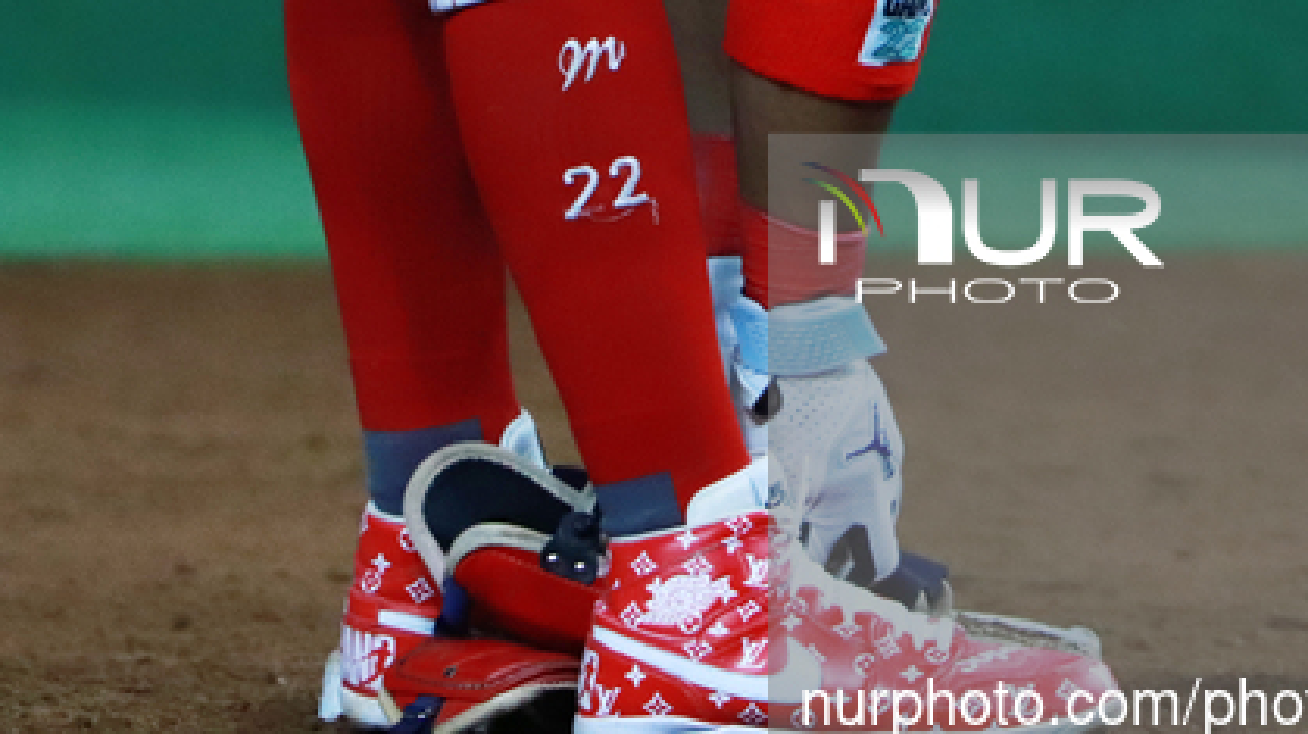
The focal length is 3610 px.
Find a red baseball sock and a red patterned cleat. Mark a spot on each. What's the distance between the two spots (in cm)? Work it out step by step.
Red baseball sock: at (604, 223), depth ≈ 203.0 cm
Red patterned cleat: at (813, 657), depth ≈ 209.7 cm
Offset across the image ≈ 27.4 cm
Depth offset = 209.7 − 203.0 = 6.7 cm
Distance = √(offset across the image² + depth offset²) = √(27.4² + 6.7²) = 28.2 cm
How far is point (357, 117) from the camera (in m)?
2.154
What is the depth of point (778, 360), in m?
2.187
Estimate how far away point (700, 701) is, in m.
2.088
